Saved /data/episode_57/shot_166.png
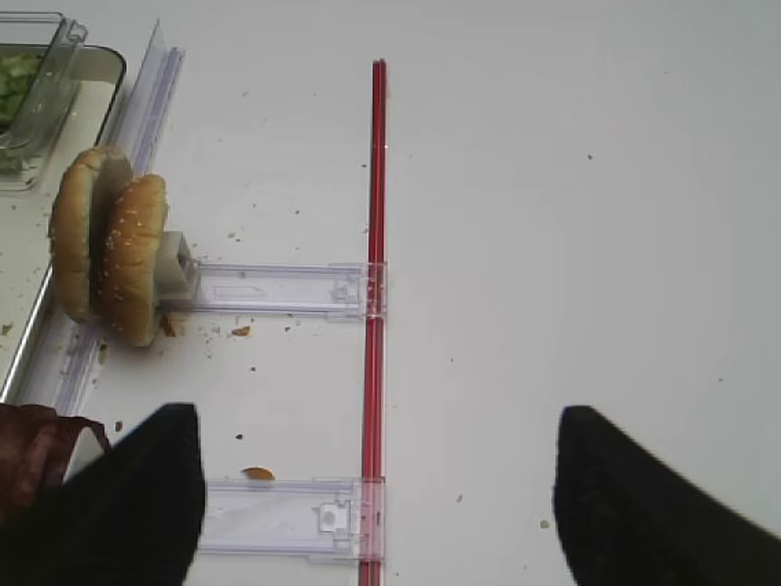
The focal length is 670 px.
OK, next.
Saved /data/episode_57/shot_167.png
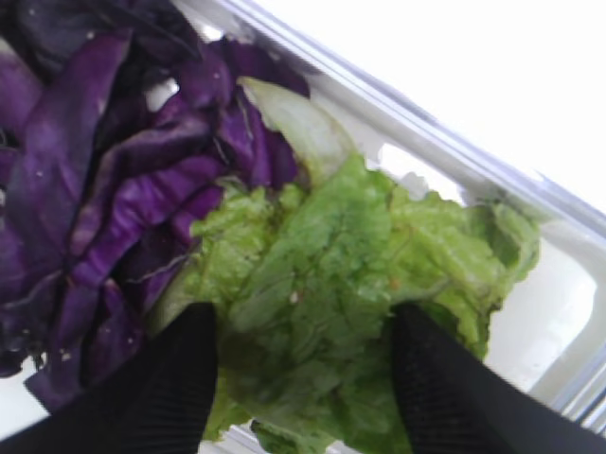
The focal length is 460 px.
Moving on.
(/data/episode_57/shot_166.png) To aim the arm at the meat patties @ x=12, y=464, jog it 5.8 inches left and 3.8 inches down.
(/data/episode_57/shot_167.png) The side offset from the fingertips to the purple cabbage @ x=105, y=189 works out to 2.1 inches left.
